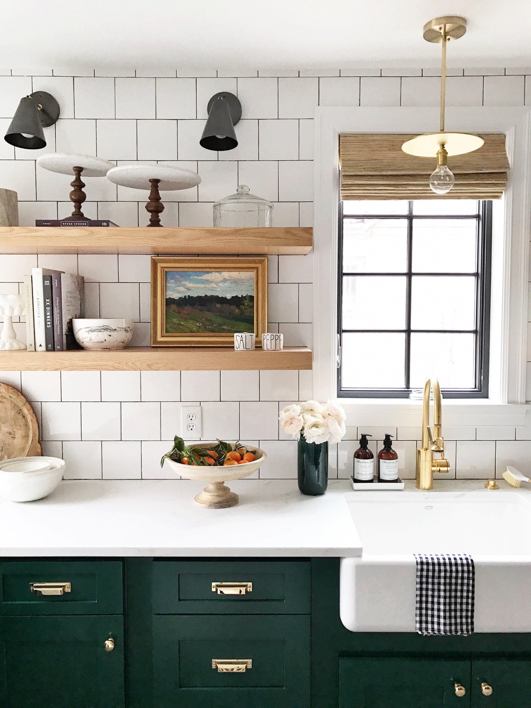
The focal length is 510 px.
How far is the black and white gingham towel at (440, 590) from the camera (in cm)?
137.4
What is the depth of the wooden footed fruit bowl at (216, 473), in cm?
169.5
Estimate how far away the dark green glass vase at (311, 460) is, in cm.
182.5
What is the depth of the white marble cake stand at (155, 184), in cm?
172.1
